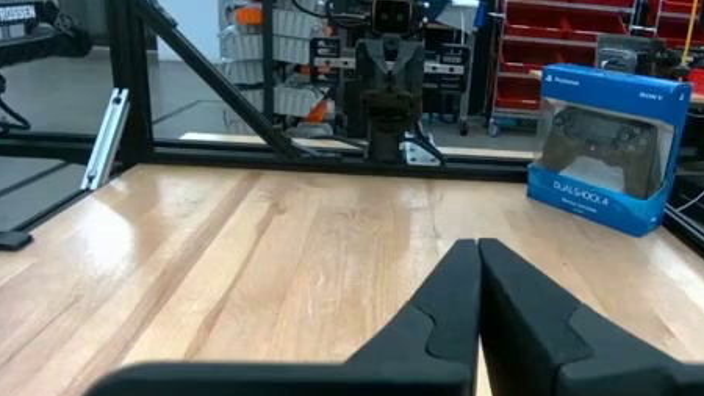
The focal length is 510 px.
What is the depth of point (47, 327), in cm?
36.3
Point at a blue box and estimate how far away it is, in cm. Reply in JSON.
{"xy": [612, 113], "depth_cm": 58.4}
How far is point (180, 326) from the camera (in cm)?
37.8
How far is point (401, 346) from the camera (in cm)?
6.2
